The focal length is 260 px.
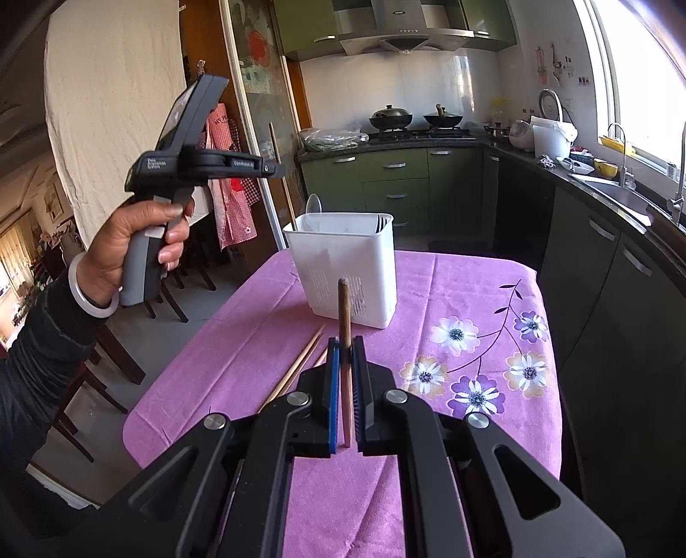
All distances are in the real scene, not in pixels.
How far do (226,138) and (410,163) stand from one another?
45.55 inches

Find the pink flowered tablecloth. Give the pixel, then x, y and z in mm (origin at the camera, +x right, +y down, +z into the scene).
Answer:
[472,301], at (215, 29, 394)

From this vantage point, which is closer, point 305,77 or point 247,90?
point 247,90

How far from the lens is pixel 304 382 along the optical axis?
97mm

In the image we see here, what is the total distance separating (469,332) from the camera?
345mm

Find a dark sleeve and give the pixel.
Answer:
(39,365)

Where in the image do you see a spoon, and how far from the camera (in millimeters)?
[313, 204], 380 millimeters

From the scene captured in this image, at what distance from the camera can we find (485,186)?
5.042 ft

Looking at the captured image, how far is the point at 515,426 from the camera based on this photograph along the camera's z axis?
0.713 feet

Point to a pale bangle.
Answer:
(88,296)

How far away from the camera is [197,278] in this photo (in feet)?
7.174

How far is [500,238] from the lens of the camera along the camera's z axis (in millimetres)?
1419

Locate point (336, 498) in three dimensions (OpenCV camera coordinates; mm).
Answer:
(-4, 217, 202)

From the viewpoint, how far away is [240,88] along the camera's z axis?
0.941 meters

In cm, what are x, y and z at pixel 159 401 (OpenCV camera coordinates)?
(-29.5, 19.3, 32.3)

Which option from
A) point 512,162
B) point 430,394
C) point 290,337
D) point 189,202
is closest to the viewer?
point 189,202

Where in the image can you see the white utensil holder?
[347, 275]

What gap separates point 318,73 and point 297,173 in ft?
3.276

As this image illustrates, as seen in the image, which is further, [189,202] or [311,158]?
[311,158]

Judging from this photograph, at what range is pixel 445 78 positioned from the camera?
1569mm

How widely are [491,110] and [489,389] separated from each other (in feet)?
7.879

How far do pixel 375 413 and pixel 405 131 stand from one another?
209.9 centimetres
